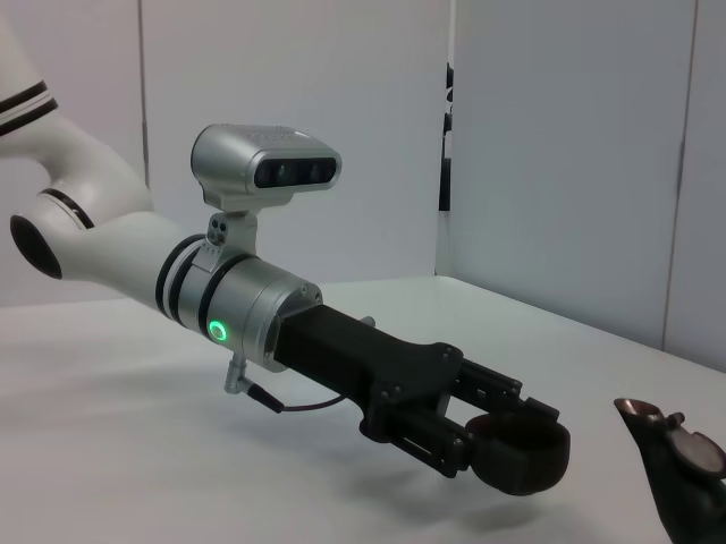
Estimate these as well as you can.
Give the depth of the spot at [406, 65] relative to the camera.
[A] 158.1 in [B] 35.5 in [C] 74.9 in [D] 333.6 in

B

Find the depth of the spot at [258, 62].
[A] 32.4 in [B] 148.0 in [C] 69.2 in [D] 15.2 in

A

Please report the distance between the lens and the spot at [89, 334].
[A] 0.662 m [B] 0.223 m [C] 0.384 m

A

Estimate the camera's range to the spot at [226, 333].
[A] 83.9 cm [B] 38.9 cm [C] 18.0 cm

B

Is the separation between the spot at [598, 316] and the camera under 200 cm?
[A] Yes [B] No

A

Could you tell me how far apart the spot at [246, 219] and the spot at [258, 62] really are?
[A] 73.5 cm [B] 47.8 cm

B

